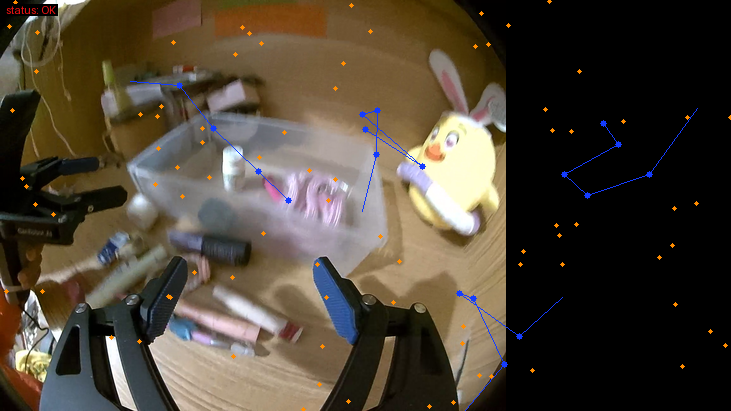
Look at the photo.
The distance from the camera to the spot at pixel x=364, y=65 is 209 millimetres.
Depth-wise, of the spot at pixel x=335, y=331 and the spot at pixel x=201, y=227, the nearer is the spot at pixel x=335, y=331.
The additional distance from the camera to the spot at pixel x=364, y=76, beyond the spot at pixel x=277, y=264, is 32 millimetres.
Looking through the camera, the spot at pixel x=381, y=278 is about 168 millimetres away.
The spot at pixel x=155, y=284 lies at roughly 79 millimetres from the camera.
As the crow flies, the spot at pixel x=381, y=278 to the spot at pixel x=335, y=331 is 82 millimetres.
